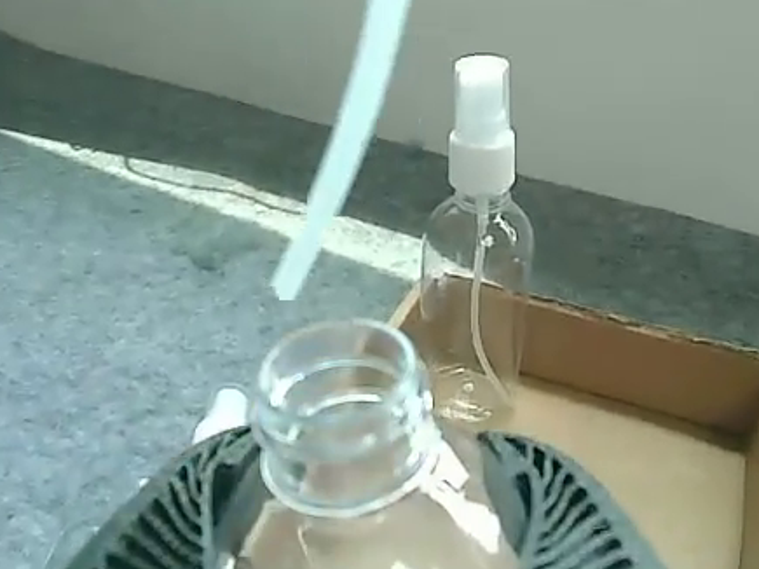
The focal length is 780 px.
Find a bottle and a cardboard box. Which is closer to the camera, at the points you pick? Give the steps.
Bottle: pixel (478, 243), depth ≈ 27.4 cm
Cardboard box: pixel (683, 425), depth ≈ 32.4 cm
Comparison: 27.4 < 32.4
Answer: bottle
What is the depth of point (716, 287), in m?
0.407
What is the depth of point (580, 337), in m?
0.327
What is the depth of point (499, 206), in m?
0.271
